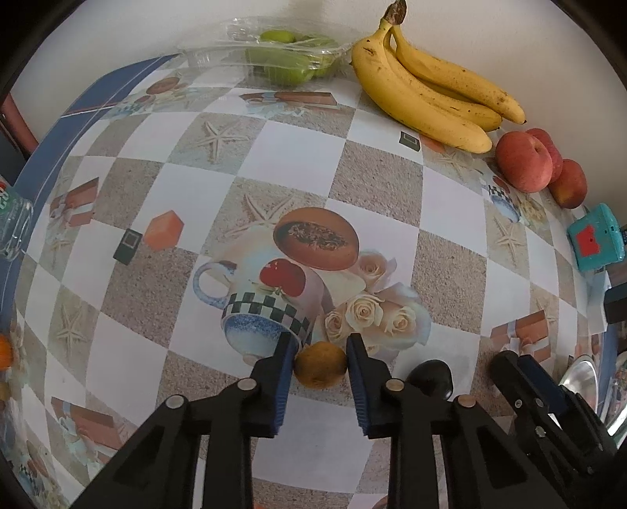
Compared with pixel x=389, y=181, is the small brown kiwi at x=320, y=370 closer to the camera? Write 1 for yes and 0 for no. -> 1
